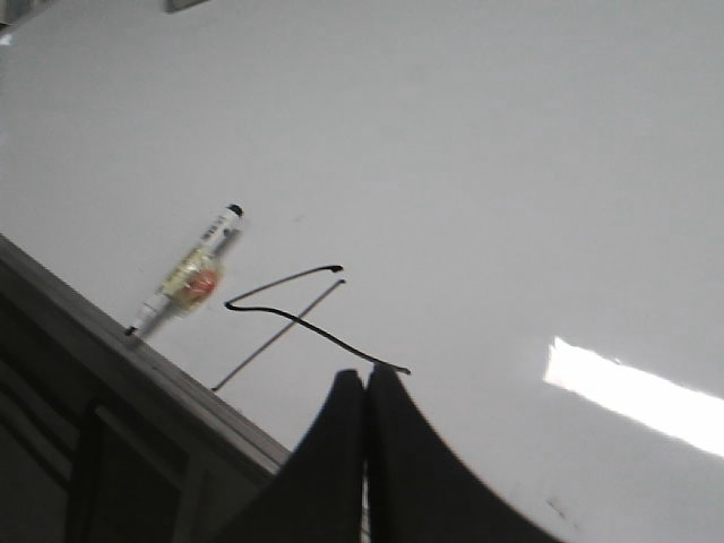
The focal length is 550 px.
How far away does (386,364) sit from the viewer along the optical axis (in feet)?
1.201

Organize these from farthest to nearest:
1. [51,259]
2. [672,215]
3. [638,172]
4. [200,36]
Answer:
[200,36], [51,259], [638,172], [672,215]

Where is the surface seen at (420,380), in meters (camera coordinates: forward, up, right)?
(0.355, -0.077, 0.034)

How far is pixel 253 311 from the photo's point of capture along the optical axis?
1.369 feet

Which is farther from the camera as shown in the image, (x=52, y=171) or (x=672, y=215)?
(x=52, y=171)

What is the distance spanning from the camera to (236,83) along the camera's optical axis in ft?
1.992

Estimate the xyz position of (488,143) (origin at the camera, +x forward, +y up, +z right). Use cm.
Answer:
(46.9, 9.9, 10.2)

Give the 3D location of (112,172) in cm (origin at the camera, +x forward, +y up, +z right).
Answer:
(56.0, 8.8, -25.5)

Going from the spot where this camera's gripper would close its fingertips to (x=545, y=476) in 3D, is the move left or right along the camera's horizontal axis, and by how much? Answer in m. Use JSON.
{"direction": "right", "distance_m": 0.098}

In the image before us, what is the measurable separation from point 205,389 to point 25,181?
35.8 centimetres

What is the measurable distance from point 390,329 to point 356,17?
1.346ft

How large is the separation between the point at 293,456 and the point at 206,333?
1.156 ft

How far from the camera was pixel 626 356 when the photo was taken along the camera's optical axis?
0.336 metres

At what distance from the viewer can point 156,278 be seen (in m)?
0.459

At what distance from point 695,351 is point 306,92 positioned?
0.418 metres

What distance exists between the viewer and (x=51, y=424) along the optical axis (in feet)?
1.917

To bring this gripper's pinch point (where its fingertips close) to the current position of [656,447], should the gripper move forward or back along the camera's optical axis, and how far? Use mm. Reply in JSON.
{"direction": "forward", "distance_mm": 186}

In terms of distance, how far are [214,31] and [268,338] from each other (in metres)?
0.460

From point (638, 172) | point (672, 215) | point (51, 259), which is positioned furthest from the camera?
point (51, 259)

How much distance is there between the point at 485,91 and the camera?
0.509m

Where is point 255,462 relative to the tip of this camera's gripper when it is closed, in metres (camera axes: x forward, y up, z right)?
(0.227, -0.093, -0.070)

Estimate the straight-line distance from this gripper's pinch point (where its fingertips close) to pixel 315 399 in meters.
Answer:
0.255

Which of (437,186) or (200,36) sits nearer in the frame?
(437,186)

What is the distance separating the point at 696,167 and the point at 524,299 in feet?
0.544

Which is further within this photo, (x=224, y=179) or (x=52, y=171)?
(x=52, y=171)

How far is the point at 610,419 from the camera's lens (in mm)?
317

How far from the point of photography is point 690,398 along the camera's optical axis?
0.314 m
